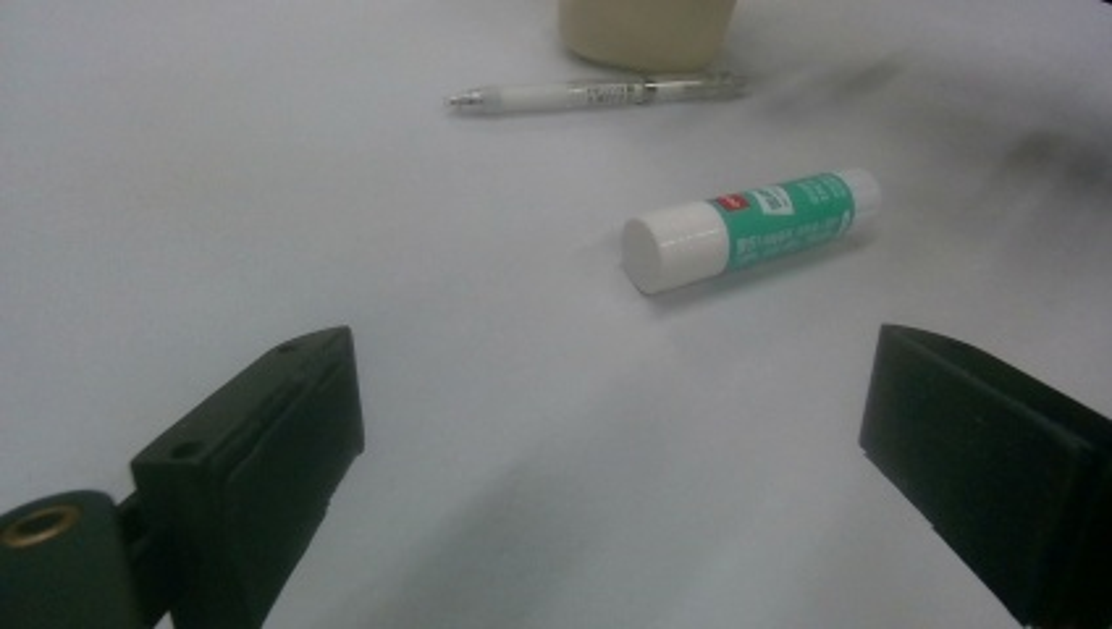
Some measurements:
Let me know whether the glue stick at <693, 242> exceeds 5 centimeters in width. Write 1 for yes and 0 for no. 0
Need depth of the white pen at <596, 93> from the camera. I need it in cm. around 25.5 centimeters
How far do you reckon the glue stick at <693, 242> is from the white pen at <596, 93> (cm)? around 11.2 centimeters
